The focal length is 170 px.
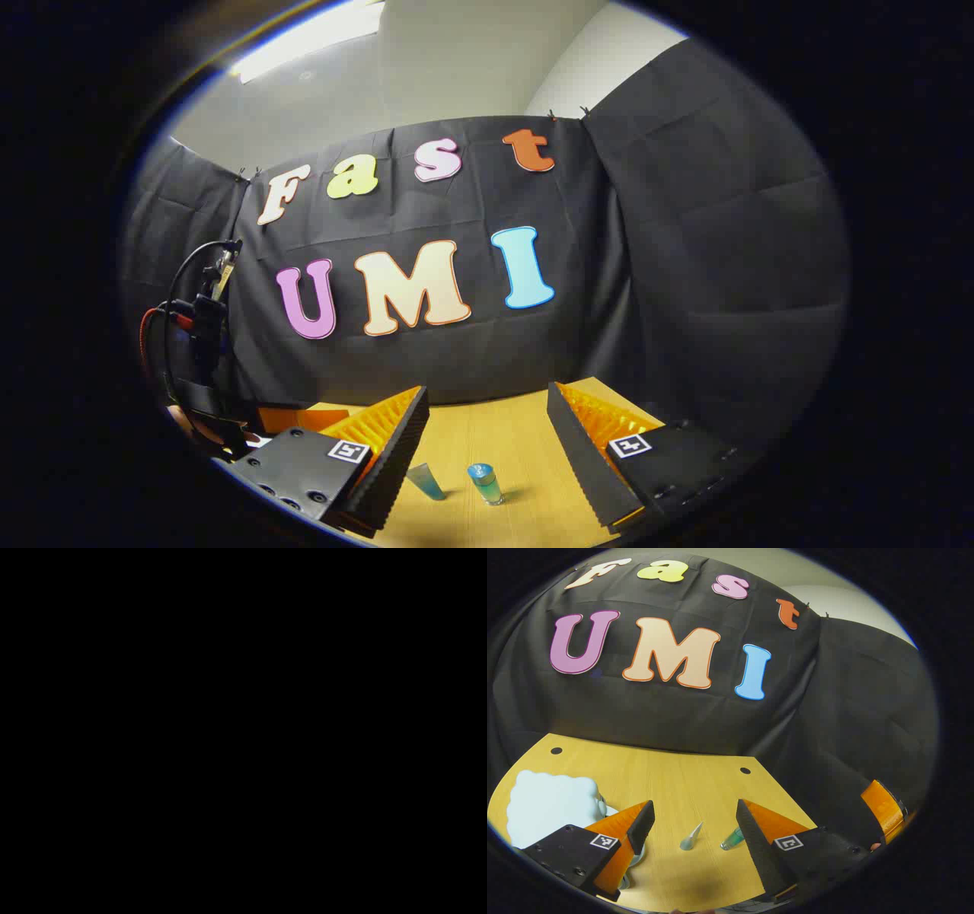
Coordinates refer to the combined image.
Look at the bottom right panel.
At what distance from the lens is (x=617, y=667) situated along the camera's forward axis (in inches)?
16.70

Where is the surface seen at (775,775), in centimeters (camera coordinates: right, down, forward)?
(26.1, 28.0, 87.2)

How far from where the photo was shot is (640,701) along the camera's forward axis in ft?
1.73

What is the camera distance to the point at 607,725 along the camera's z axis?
0.51 metres

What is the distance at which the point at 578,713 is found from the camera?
431mm

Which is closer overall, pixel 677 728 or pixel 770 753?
pixel 677 728

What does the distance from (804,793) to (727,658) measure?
2.786 feet

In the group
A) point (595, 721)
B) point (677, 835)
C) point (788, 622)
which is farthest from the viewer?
point (788, 622)

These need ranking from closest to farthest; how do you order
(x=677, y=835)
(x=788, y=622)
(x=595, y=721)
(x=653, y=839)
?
(x=653, y=839), (x=677, y=835), (x=595, y=721), (x=788, y=622)

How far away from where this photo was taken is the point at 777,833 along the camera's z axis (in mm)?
85

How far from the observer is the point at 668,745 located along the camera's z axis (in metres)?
0.67

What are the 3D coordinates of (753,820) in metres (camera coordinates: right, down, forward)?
(0.021, 0.076, 0.106)

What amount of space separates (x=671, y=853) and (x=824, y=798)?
83.3 centimetres

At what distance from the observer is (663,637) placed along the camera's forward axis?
44.2cm

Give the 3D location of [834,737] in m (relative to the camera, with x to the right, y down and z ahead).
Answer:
(0.568, 0.038, 0.749)

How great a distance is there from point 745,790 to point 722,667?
21.59 inches

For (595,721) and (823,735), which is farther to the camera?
(823,735)

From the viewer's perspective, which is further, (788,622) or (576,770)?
(788,622)

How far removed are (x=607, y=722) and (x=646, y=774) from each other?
29.2 cm

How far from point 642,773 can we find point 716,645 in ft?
1.96

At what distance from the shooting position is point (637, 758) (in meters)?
0.55

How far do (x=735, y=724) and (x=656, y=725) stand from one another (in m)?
0.35

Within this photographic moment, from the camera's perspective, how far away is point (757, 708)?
2.463 feet
